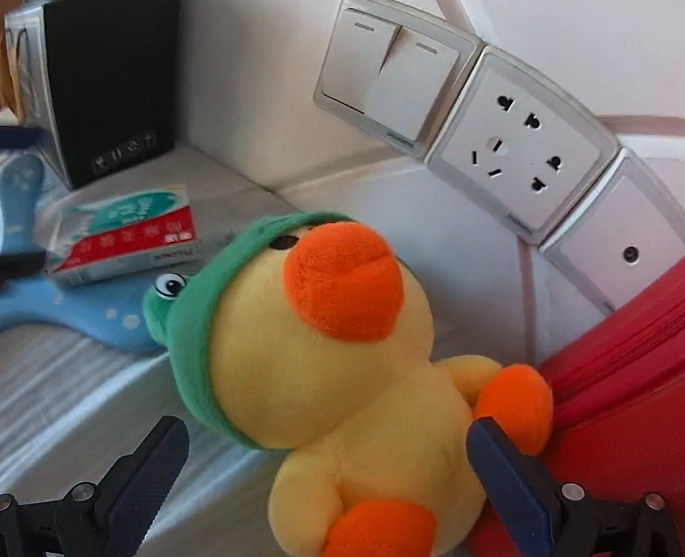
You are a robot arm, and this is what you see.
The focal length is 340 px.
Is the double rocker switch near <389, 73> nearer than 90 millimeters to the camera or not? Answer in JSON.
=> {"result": false}
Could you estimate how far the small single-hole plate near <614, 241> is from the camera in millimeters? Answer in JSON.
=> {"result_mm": 139}
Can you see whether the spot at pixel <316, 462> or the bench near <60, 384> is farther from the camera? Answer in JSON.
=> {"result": "bench near <60, 384>"}
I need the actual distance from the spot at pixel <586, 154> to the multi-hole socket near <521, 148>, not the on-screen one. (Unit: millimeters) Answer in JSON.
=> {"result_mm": 35}
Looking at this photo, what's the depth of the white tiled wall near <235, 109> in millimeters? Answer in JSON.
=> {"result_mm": 241}
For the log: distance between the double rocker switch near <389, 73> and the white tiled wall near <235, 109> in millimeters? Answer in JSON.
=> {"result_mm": 136}
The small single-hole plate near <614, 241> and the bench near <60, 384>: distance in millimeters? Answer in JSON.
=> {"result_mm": 320}
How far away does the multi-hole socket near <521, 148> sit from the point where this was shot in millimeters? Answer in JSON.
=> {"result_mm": 148}
